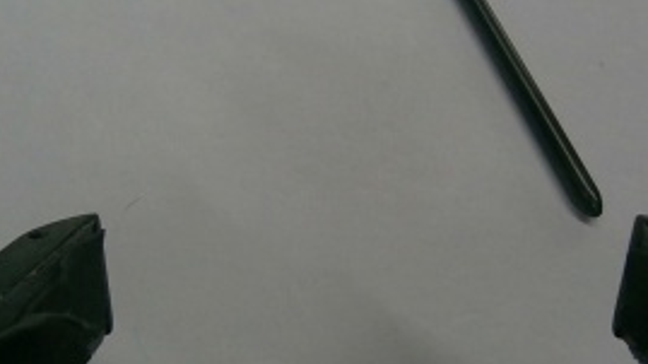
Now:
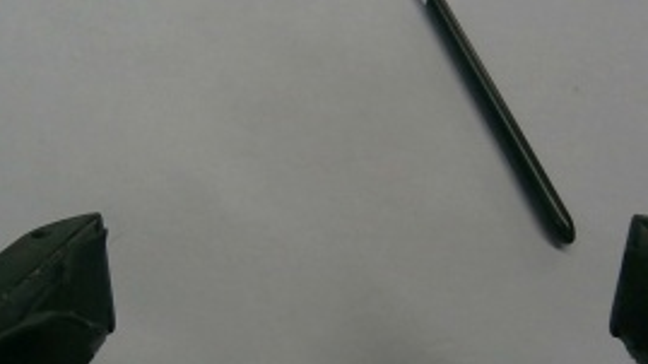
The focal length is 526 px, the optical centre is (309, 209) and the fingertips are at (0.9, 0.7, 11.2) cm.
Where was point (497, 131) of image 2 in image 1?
[524, 107]
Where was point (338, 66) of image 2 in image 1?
[359, 38]
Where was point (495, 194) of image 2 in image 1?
[520, 167]
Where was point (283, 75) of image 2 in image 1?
[301, 48]
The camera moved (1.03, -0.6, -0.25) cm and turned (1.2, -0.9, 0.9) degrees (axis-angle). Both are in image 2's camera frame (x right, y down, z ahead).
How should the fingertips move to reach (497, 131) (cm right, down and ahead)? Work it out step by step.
Match in image 1: (524, 107)
Lens distortion: small
With the camera's turn undone = (524, 107) rotated by (-1.2, 0.9, -0.9) degrees = (531, 114)
Shift in x = 531 - 497 = 34 px
Pixels from centre = 531 - 309 = 222 px
Depth = (focal length * move right - pixels from centre * move ahead) / shift = (526 * 1.03 - 222 * (-0.25)) / 34 = (541.78 - (-55.5)) / 34 = 597.28 / 34 = 17.6 cm
Right of the camera = (x - centre x) * depth / focal length = (497 - 309) * 17.6 / 526 = 6.3 cm
Down from the camera = (y - centre y) * depth / focal length = (131 - 209) * 17.6 / 526 = -2.6 cm
Offset = (right, down, depth) - fingertips = (6.3, -2.6, 17.6) - (0.9, 0.7, 11.2) = (5.4, -3.3, 6.4) cm
Between the fingers? no
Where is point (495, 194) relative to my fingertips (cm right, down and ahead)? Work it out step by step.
Match in image 1: (520, 167)
Lens distortion: small
With the camera's turn undone = (520, 167) rotated by (-1.2, 0.9, -0.9) degrees = (529, 174)
Shift in x = 529 - 495 = 34 px
Pixels from centre = 529 - 309 = 220 px
Depth = (focal length * move right - pixels from centre * move ahead) / shift = (526 * 1.03 - 220 * (-0.25)) / 34 = (541.78 - (-55)) / 34 = 596.78 / 34 = 17.6 cm
Right of the camera = (x - centre x) * depth / focal length = (495 - 309) * 17.6 / 526 = 6.2 cm
Down from the camera = (y - centre y) * depth / focal length = (194 - 209) * 17.6 / 526 = -0.5 cm
Offset = (right, down, depth) - fingertips = (6.2, -0.5, 17.6) - (0.9, 0.7, 11.2) = (5.3, -1.2, 6.4) cm
Between the fingers? no
